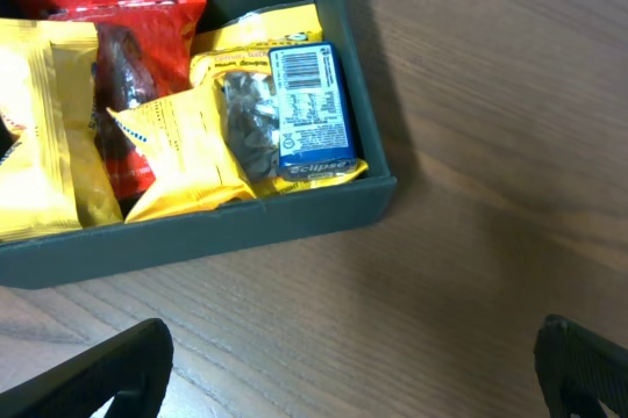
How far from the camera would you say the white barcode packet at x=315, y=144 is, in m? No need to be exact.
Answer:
0.19 m
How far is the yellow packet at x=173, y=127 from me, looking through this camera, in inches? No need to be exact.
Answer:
7 in
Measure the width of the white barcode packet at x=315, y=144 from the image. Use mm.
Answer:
35 mm
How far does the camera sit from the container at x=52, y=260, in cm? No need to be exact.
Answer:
17 cm
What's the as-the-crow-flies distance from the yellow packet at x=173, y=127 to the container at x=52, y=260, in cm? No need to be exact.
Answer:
8 cm
